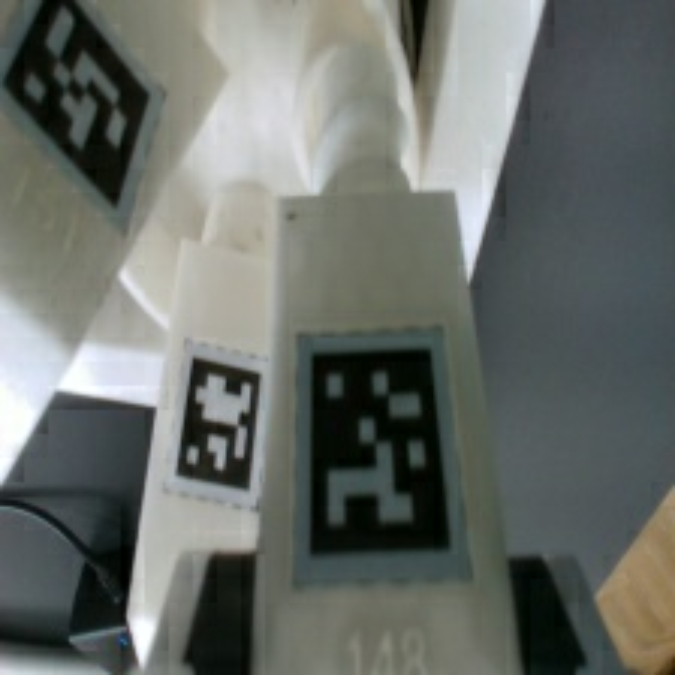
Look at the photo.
**Question:** What depth would a depth sensor at the camera report for the spot at pixel (152, 233)? Answer in inches.
**Answer:** Approximately 6.3 in.

**Question:** What's the spatial distance between the spot at pixel (507, 37) and the spot at pixel (134, 155)? Answer in inches.
**Answer:** I get 3.3 in.

**Question:** From the camera, how far is the spot at pixel (134, 155)? Answer in inches.
**Answer:** Roughly 3.7 in.

**Question:** Compute the depth of the spot at pixel (658, 179) in camera coordinates. Answer in inches.
**Answer:** I'd say 6.6 in.

**Question:** Distance from camera to the spot at pixel (420, 34): does it exceed 3.9 in? Write 1 for yes and 0 for no.
**Answer:** 1

